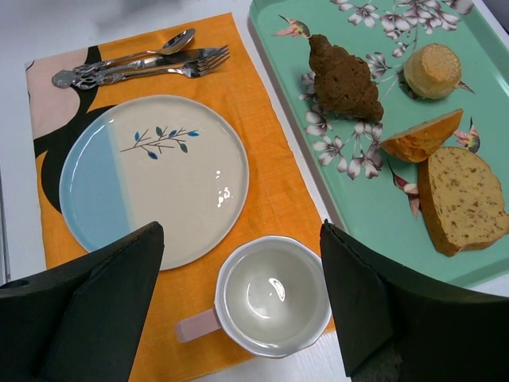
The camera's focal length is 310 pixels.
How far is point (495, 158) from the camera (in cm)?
37.9
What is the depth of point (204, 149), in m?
0.37
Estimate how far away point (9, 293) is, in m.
0.06
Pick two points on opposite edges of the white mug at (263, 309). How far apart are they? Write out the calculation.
Actual size ≈ 7.9 cm
Edge pixels: (218, 275), (310, 345)
Apparent size = √((310 − 218)² + (345 − 275)²) = 116 px
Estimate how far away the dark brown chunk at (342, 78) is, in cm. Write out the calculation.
Actual size ≈ 6.8 cm
Edge pixels: (314, 86), (370, 72)
Apparent size = √((370 − 314)² + (86 − 72)²) = 58 px
Depth = focal length × actual size ÷ apparent size = 310 × 6.8 ÷ 58 = 36.3 cm
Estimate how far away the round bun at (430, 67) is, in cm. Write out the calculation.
Actual size ≈ 6.6 cm
Edge pixels: (417, 50), (449, 93)
Apparent size = √((449 − 417)² + (93 − 50)²) = 54 px
Depth = focal length × actual size ÷ apparent size = 310 × 6.6 ÷ 54 = 37.9 cm
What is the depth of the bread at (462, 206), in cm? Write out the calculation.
Actual size ≈ 11.8 cm
Edge pixels: (447, 146), (474, 249)
Apparent size = √((474 − 447)² + (249 − 146)²) = 106 px
Depth = focal length × actual size ÷ apparent size = 310 × 11.8 ÷ 106 = 34.5 cm
